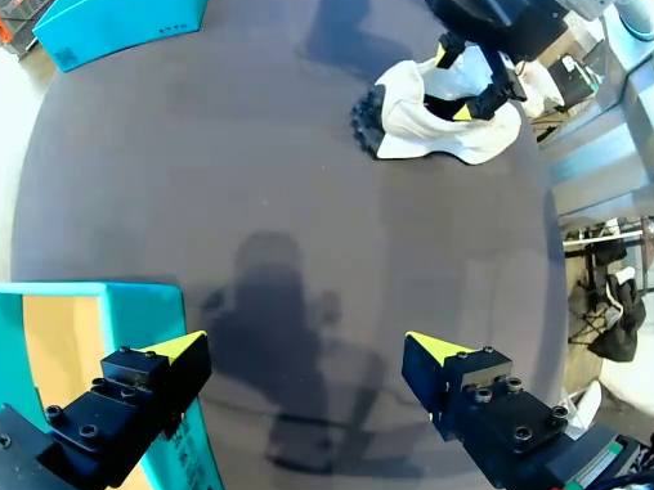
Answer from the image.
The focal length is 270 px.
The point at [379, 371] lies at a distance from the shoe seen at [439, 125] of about 285 millimeters.
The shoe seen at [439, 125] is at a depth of 263 millimeters.
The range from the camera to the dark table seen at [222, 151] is 289 millimeters.
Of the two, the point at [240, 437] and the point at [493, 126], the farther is the point at [493, 126].
